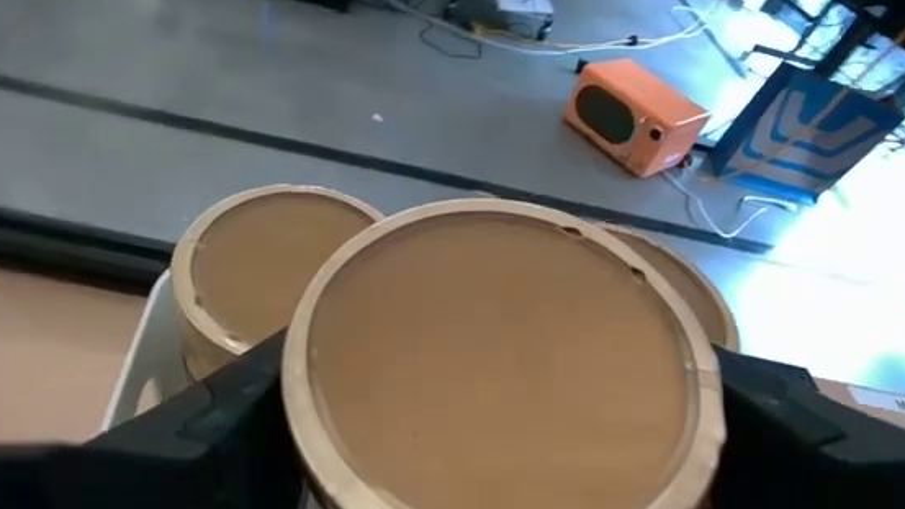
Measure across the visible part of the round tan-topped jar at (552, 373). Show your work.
True size: about 6.3 cm
Edges: (283, 373), (719, 373)
Size in the image = 719 - 283 = 436 px
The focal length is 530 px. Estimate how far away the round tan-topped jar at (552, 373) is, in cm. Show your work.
Distance from the camera = focal length * true size / size in the image = 530 * 6.3 / 436 = 7.7 cm
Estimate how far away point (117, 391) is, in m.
0.138
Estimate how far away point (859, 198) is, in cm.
221.3
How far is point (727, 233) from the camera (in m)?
1.862
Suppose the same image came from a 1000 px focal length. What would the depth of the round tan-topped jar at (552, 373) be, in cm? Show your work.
Distance from the camera = focal length * true size / size in the image = 1000 * 6.3 / 436 = 14.4 cm
